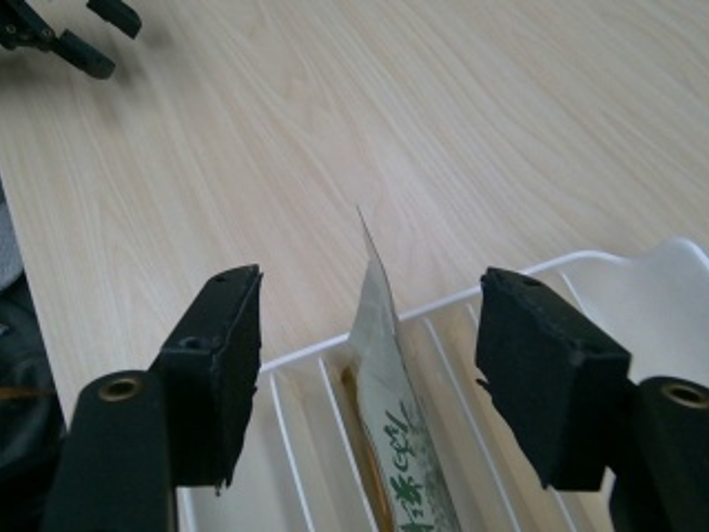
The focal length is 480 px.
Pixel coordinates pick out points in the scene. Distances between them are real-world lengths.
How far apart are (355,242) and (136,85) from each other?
245 millimetres

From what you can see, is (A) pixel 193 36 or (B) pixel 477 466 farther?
(A) pixel 193 36

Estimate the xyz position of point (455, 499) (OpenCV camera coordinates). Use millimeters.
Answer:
(54, 127, 265)

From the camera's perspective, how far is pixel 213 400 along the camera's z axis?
0.228 ft

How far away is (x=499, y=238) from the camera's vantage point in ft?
1.056

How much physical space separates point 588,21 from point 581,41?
0.022 m

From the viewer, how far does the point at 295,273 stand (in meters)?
0.322

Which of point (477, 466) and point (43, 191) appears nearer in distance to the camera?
point (477, 466)

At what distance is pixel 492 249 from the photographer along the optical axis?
1.047 feet

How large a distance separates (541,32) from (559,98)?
2.63 inches

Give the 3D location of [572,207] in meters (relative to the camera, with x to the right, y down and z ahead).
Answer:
(0.143, -0.039, 0.327)

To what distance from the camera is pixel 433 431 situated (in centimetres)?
27.8

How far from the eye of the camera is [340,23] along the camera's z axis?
405mm

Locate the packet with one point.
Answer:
(391, 408)

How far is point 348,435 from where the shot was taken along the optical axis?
27.5cm

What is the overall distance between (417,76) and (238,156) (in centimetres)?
15.3

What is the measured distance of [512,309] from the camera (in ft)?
0.296
